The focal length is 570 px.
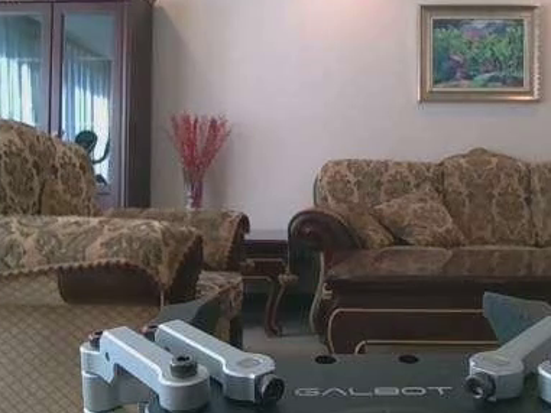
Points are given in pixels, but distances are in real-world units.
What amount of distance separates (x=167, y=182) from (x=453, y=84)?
6.619ft

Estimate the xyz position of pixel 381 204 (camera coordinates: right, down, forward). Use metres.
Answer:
(0.616, -0.014, 3.273)

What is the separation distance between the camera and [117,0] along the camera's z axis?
3.488 metres

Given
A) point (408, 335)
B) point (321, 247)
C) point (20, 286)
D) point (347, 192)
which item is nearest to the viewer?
point (20, 286)

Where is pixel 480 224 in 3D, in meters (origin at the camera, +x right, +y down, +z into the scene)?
(1.221, 0.108, 3.303)

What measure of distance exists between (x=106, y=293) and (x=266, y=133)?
2508 mm

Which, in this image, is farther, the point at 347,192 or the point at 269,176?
the point at 269,176

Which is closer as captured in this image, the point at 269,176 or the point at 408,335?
the point at 408,335

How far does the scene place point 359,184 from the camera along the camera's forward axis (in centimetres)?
342.6

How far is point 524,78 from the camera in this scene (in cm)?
358.4

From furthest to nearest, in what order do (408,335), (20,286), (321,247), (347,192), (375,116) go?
(375,116) → (347,192) → (321,247) → (408,335) → (20,286)

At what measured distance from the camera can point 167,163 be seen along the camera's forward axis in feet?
12.804

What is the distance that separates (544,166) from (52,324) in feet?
9.534

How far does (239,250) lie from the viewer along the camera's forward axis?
237.8cm

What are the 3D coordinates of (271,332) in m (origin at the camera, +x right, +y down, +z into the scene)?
(-0.015, 0.658, 3.033)

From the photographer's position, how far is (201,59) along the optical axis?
386.8cm

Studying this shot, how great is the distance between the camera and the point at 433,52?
3656 millimetres

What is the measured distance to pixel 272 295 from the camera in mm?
2943

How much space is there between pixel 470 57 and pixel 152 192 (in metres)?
2.307

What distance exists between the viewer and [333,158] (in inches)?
148.08

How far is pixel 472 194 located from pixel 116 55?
231.5cm

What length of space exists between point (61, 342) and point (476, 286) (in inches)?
44.73

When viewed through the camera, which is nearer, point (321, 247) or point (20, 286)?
point (20, 286)
